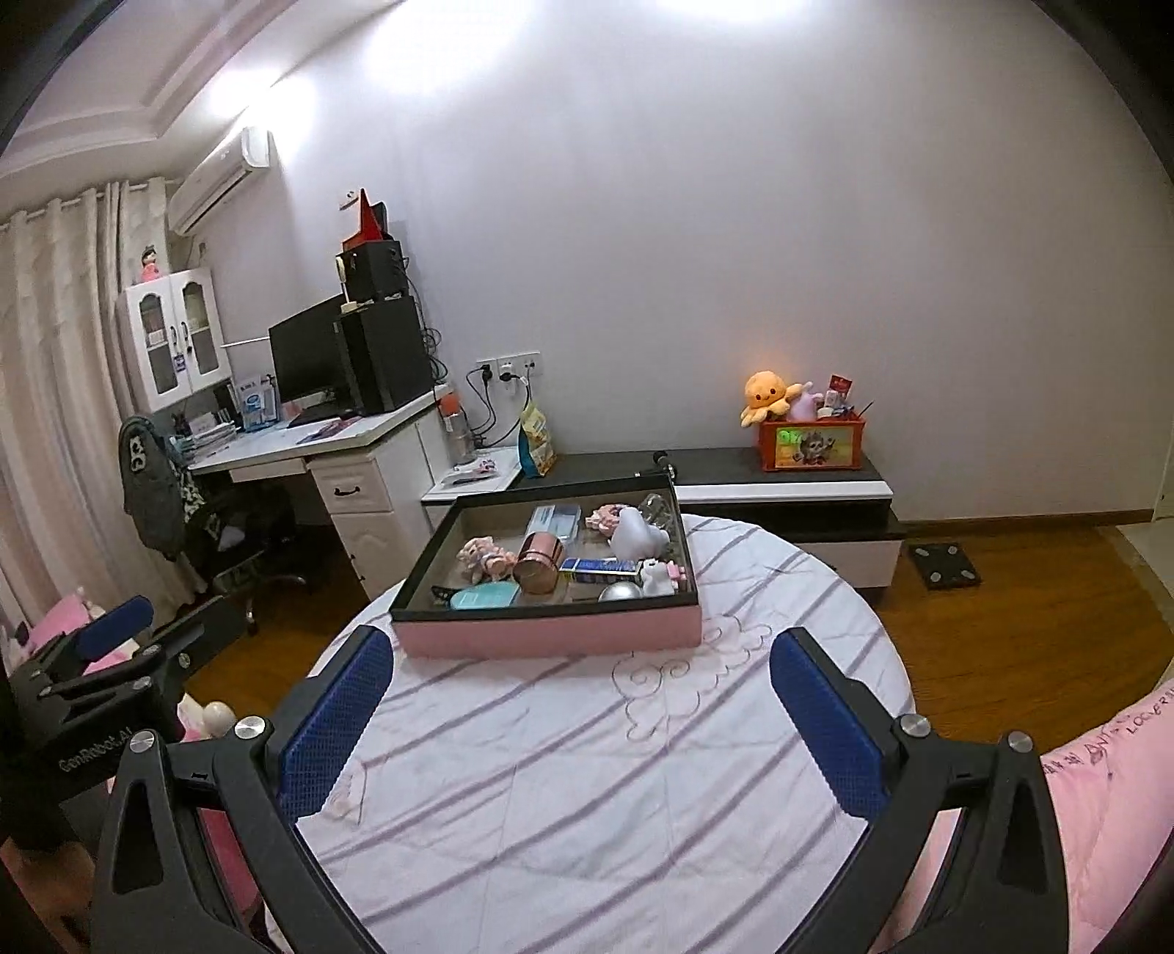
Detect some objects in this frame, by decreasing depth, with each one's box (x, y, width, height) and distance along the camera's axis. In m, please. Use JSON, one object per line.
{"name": "black computer monitor", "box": [269, 295, 80, 128], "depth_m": 1.553}
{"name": "black bathroom scale", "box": [907, 542, 75, 48], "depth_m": 1.258}
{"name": "orange octopus plush", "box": [741, 371, 62, 56], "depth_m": 1.243}
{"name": "red storage box", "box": [758, 415, 108, 56], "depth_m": 1.210}
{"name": "brown jar", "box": [514, 531, 50, 64], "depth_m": 0.462}
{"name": "white plush toy", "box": [610, 506, 59, 55], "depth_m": 0.458}
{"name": "white plush toy", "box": [640, 559, 36, 38], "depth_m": 0.385}
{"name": "pink box", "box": [390, 475, 312, 183], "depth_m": 0.369}

